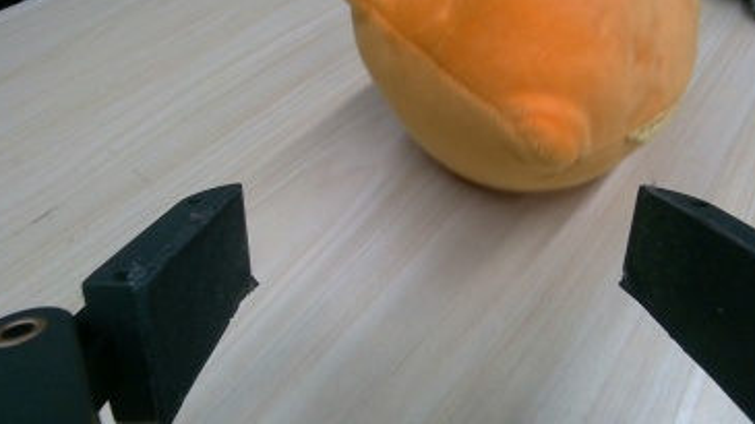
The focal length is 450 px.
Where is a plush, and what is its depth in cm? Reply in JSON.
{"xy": [538, 42], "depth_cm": 13.5}
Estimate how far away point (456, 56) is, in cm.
14.1
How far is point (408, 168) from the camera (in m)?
0.221
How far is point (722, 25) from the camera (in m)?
0.277
